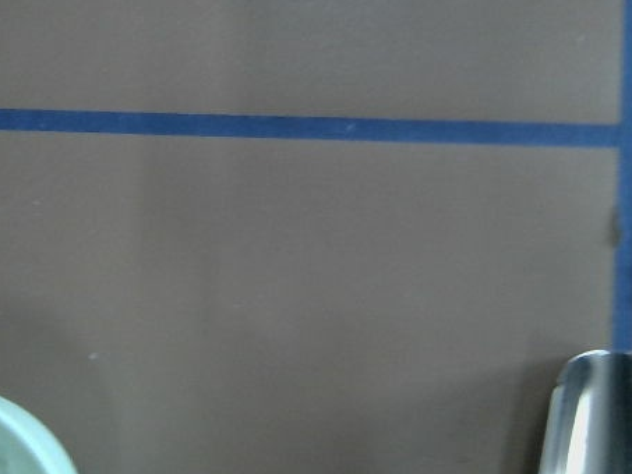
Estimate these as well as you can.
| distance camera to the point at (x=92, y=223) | 28 cm |
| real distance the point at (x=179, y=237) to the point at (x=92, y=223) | 4 cm |
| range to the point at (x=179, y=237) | 28 cm |
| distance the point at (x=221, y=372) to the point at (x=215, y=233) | 6 cm |
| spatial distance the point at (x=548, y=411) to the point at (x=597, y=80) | 14 cm |
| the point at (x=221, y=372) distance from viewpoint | 28 cm |
